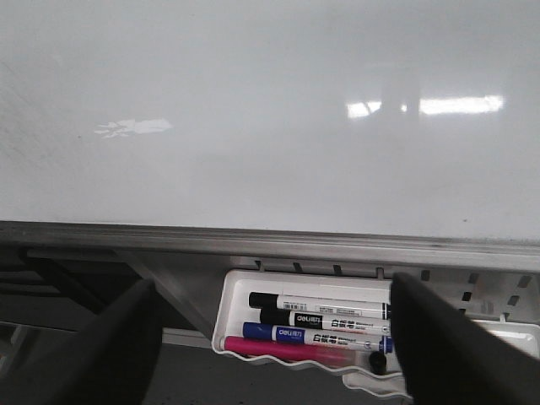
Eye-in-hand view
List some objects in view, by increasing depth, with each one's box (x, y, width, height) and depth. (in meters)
- pink marker: [221, 336, 135, 31]; 0.390 m
- white plastic basket: [212, 269, 328, 130]; 0.398 m
- black marker: [260, 308, 130, 28]; 0.407 m
- black marker: [249, 292, 142, 28]; 0.410 m
- blue marker: [243, 322, 150, 32]; 0.418 m

